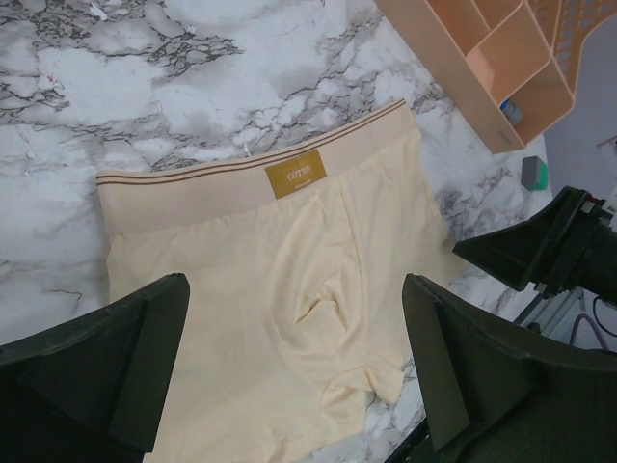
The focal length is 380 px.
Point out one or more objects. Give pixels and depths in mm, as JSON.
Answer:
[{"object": "cloth", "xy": [280, 280], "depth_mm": 287}]

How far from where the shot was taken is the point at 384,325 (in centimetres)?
36.1

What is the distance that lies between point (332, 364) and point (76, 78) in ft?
0.879

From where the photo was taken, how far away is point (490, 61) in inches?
17.80

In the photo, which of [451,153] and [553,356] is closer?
[553,356]

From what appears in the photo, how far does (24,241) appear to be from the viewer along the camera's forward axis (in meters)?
0.189

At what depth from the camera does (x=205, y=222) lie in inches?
9.77

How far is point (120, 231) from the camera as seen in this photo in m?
0.217

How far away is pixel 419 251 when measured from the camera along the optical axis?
0.400m

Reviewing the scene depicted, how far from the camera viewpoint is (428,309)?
118 millimetres

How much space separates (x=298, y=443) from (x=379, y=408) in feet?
0.320

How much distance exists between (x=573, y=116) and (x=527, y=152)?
0.121m

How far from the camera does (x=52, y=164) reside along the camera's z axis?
0.197 m

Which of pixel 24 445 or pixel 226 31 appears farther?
pixel 226 31

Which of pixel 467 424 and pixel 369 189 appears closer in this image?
pixel 467 424

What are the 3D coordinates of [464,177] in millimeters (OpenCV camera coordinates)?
(187, -71, 462)

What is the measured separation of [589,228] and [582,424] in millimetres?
324

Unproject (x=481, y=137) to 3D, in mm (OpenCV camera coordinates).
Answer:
(221, -129, 490)
